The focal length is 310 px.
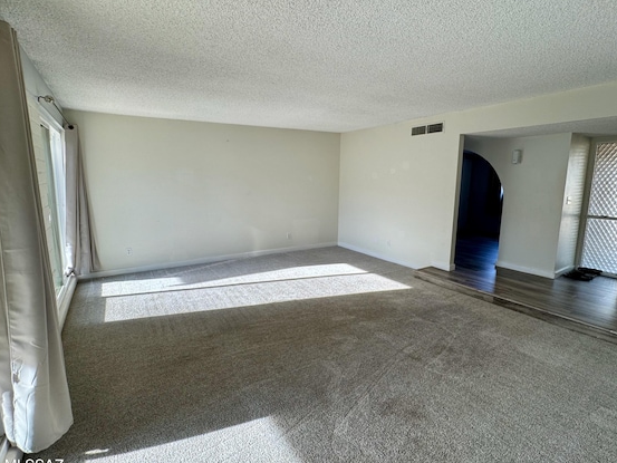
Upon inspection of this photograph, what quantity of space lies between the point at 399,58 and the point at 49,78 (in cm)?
321

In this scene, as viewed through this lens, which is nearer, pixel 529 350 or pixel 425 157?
pixel 529 350

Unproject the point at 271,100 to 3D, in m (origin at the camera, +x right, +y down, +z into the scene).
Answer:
(-0.44, -1.56, 3.67)

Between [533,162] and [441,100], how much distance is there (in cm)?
193

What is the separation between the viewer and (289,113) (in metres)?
4.36

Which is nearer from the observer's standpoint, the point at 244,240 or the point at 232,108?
the point at 232,108

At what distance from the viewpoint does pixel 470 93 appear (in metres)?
3.25

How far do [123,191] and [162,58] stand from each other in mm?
2869

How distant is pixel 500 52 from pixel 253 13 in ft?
5.79

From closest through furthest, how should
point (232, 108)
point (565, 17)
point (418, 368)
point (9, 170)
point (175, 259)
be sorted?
point (9, 170) < point (565, 17) < point (418, 368) < point (232, 108) < point (175, 259)

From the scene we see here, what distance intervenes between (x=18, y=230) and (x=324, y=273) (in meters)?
3.80

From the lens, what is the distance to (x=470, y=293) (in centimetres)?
390

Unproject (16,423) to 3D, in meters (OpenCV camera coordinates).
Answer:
(-1.43, 0.94, 1.58)

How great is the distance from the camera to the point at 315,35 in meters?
1.99

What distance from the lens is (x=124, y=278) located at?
461cm

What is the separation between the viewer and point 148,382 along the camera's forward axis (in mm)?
2295

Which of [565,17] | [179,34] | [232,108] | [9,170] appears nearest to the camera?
[9,170]

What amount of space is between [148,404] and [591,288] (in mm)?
5070

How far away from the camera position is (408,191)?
16.8 ft

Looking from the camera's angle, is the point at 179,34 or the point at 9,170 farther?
the point at 179,34

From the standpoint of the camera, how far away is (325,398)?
211 centimetres

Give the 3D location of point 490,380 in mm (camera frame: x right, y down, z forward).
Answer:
(1316, 1077, 2282)

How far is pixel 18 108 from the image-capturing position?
1455mm
